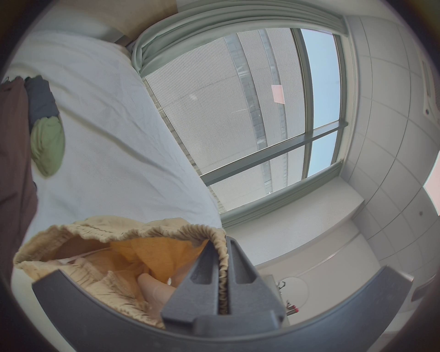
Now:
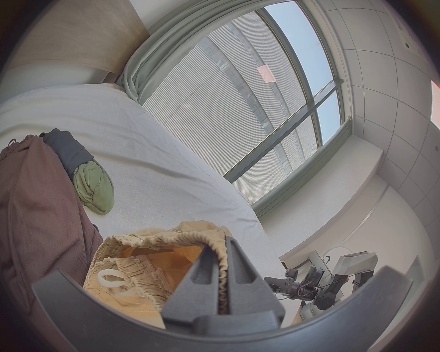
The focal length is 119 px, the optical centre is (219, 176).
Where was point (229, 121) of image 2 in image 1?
[224, 124]
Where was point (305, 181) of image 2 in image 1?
[280, 206]
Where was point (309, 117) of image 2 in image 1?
[303, 146]
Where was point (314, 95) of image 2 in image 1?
[315, 128]
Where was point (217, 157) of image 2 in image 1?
[200, 155]
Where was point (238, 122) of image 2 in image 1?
[232, 128]
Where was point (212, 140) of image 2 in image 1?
[201, 136]
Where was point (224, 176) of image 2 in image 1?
[201, 177]
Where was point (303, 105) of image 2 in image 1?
[301, 134]
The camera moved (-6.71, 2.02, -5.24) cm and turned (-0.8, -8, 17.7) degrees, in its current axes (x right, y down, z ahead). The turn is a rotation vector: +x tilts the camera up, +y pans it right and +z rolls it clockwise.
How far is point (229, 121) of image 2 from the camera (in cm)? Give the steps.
In image 1: (224, 124)
Lens distortion: small
Without the rotation = (224, 124) rotated by (0.8, 8, -17.7) degrees = (224, 120)
Shift in x = 224 - 229 = -5 px, too small to triangulate
Estimated depth ≈ 123.6 cm
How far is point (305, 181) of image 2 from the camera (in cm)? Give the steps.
In image 1: (280, 206)
Lens distortion: too large to triangulate
Estimated depth ≈ 181.7 cm
